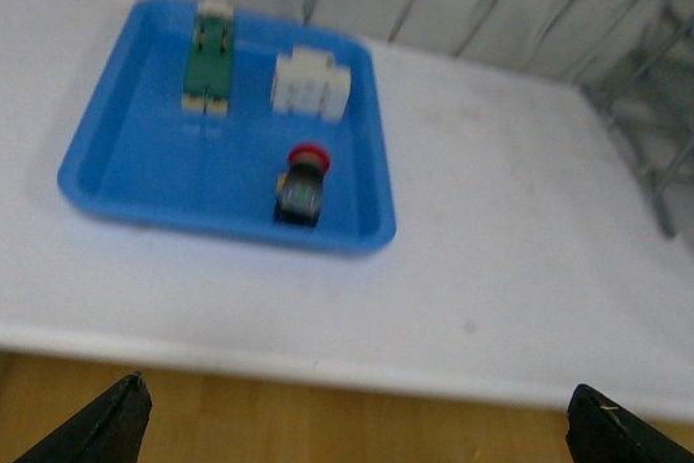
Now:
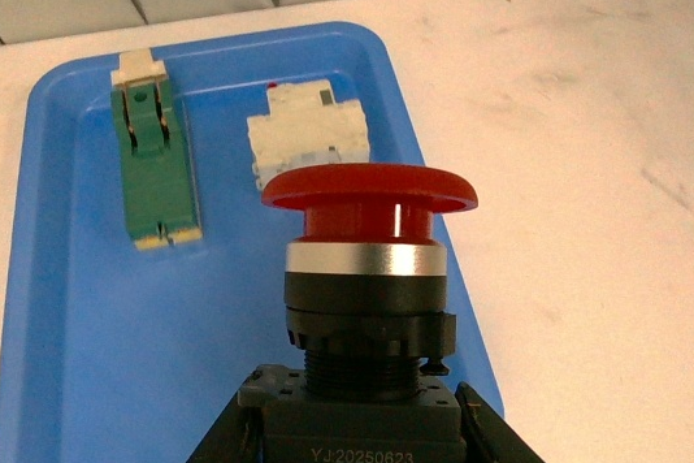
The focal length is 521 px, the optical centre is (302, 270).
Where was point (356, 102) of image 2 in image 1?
[347, 69]
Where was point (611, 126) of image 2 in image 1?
[499, 146]
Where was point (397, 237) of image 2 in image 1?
moved
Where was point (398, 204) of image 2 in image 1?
moved
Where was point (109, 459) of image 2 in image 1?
[133, 201]
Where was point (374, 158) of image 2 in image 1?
[349, 110]
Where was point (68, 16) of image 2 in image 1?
out of view
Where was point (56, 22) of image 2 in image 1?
out of view
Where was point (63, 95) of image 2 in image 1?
[156, 12]
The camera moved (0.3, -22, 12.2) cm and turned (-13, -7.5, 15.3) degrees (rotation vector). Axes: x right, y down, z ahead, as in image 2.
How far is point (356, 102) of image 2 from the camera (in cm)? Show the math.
In image 1: (347, 69)
Lens distortion: small
Corrected for the turn = (347, 69) rotated by (13, 7.5, -15.3) degrees = (346, -101)
Disparity in y = -101 - 102 = -203 px
Pixels from centre = -101 - 270 = -371 px
Depth = (focal length * move down - pixels from centre * move ahead) / disparity = (521 * (-22) - (-371) * 12.2) / (-203) = (-11462 - (-4526.2)) / (-203) = -6935.8 / (-203) = 34.2 cm
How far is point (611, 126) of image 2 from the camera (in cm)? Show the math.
In image 1: (499, 146)
Lens distortion: small
Corrected for the turn = (499, 146) rotated by (13, 7.5, -15.3) degrees = (541, -67)
Disparity in y = -67 - 126 = -193 px
Pixels from centre = -67 - 270 = -337 px
Depth = (focal length * move down - pixels from centre * move ahead) / disparity = (521 * (-22) - (-337) * 12.2) / (-193) = (-11462 - (-4111.4)) / (-193) = -7350.6 / (-193) = 38.1 cm
